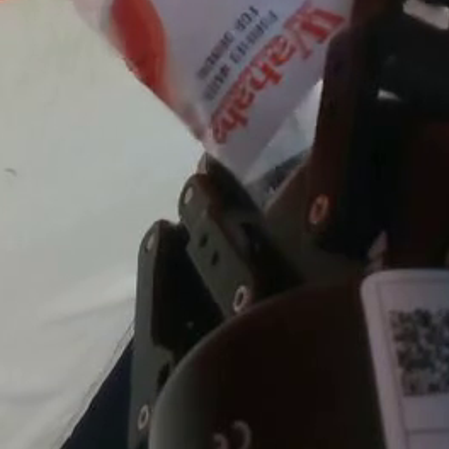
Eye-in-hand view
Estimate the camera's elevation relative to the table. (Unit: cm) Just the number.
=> 21.9
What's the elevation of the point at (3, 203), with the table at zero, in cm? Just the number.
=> 0.0
